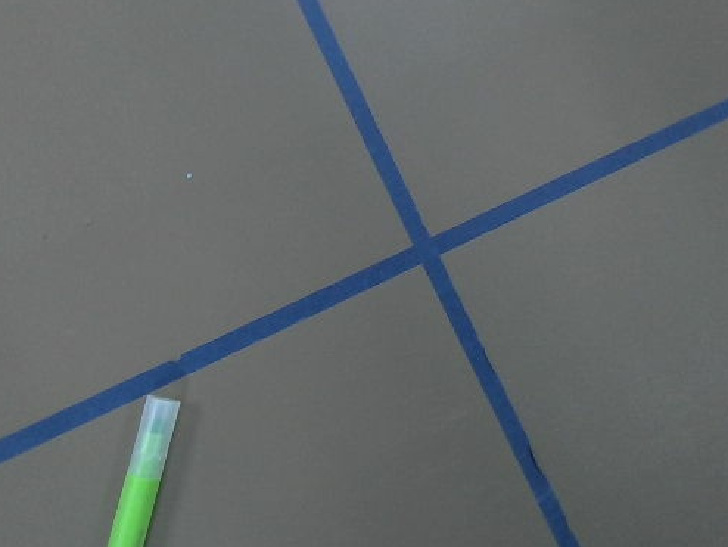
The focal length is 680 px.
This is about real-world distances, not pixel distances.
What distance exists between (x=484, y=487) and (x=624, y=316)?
0.374 feet

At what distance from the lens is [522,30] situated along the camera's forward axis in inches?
14.21

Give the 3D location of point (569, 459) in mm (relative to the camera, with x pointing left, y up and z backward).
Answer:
(-104, -94, -347)

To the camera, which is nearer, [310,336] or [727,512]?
[310,336]

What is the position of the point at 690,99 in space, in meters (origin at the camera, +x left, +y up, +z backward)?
(-0.178, 0.095, -0.373)

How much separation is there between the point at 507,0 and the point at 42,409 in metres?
0.31

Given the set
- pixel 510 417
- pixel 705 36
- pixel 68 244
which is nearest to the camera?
pixel 68 244

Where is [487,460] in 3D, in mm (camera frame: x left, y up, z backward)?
(-61, -93, -340)

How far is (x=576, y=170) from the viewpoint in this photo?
1.176 ft

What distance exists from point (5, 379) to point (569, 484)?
0.902 ft

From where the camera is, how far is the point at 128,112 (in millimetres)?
326

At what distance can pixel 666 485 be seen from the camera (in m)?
0.35

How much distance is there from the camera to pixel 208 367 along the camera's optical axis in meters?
0.32

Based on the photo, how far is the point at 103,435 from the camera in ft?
1.03

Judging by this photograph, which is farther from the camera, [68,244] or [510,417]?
[510,417]

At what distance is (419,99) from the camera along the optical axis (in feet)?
1.15

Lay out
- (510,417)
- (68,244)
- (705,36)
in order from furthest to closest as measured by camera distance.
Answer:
(705,36) > (510,417) > (68,244)

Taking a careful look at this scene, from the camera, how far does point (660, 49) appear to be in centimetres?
37.2

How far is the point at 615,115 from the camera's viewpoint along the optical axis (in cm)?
36.5

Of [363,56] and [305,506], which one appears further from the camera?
[363,56]

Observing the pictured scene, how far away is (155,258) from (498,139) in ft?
0.60

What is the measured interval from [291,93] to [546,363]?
0.613 feet

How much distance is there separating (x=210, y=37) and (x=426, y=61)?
0.11 meters
